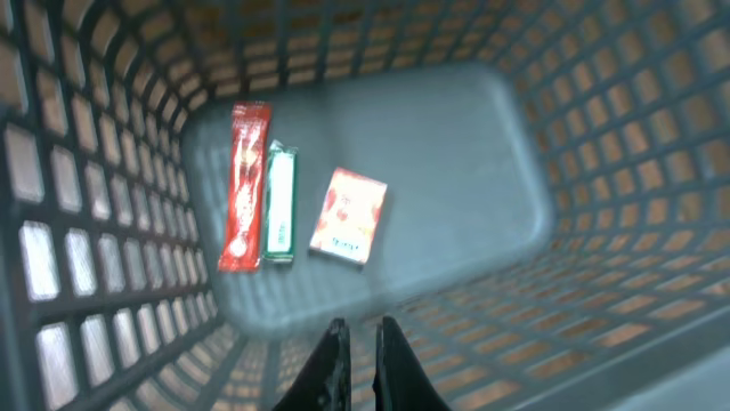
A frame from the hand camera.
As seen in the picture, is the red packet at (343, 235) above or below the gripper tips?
The red packet at (343, 235) appears above the gripper tips in the picture.
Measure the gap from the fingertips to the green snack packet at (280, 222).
The gap from the gripper tips to the green snack packet at (280, 222) is around 22.9 centimeters.
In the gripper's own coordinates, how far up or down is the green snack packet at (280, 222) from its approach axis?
The gripper's vertical error to the green snack packet at (280, 222), expressed in its own frame, is 7.7 centimeters down.
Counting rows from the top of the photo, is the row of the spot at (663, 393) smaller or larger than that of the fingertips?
The row number is larger for the spot at (663, 393).
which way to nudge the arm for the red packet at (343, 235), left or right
Compared with the jaws, the red packet at (343, 235) is off to the left.
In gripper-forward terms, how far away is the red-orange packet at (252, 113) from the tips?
Looking down the gripper's axis, the fingertips are behind the red-orange packet at (252, 113) by 25.6 centimeters.
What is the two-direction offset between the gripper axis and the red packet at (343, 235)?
To line the gripper up with the red packet at (343, 235) in its own frame, it should move 1.8 centimeters left and 8.8 centimeters down.
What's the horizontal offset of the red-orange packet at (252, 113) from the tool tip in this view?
Compared with the fingertips, the red-orange packet at (252, 113) sits off to the side by 9.9 centimeters left.
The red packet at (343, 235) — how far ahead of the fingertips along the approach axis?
The approach-axis offset between the TCP and the red packet at (343, 235) is 20.0 centimeters.
